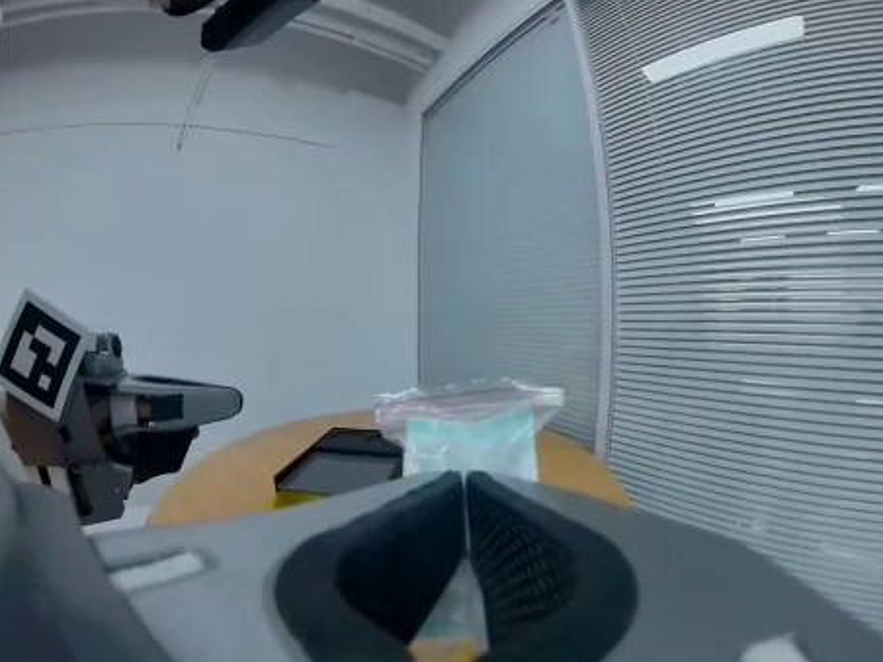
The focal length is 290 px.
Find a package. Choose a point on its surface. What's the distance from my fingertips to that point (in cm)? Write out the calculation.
Where the fingertips would meet: pixel (448, 466), depth: about 10.7 cm
Package: pixel (485, 422), depth: about 11.9 cm
Ahead = object depth - fingertip depth = 11.9 - 10.7 = 1.2 cm
Right of the fingertips: about 1.5 cm
Down from the fingertips: about -1.4 cm
Straight-line distance = sqrt(ahead^2 + right^2 + down^2) = sqrt(1.2^2 + 1.5^2 + (-1.4)^2) = 2.4 cm
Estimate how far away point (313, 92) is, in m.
1.503
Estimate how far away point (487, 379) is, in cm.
121.9
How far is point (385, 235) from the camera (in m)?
1.765
